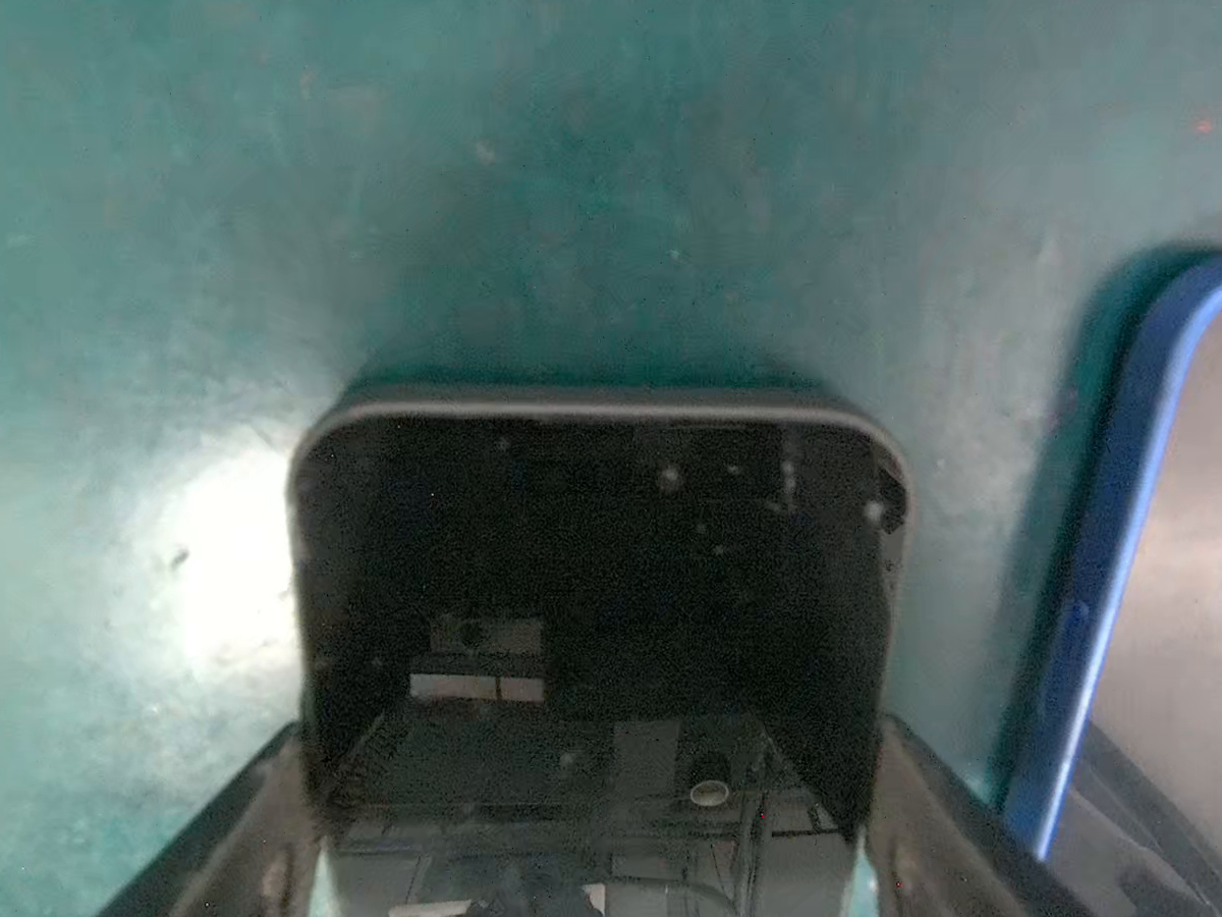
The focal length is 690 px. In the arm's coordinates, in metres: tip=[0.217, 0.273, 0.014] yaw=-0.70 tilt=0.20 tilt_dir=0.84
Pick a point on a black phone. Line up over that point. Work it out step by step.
Black phone: pixel (589, 557)
Spot straight below the gripper: (566, 773)
Gap right in the image ≈ 0.002 m
Gap up in the image ≈ 0.032 m
Image right, in the arm's axes = (cos(yaw), sin(yaw)) = (cos(-0.70), sin(-0.70)) = (0.765, -0.644)
Image up, in the arm's axes = (-sin(yaw), cos(yaw)) = (0.644, 0.765)
Move = gap right · image right + gap up · image up = 0.002 · (0.765, -0.644) + 0.032 · (0.644, 0.765) = (0.022, 0.023) m
New position = tip + move = (0.217, 0.273) + (0.022, 0.023) = (0.239, 0.296) m
Length of the move = √(0.022² + 0.023²) = 0.032 m
Lined up to begin with (within 0.02 m)? 0.032 ≥ 0.02, so no
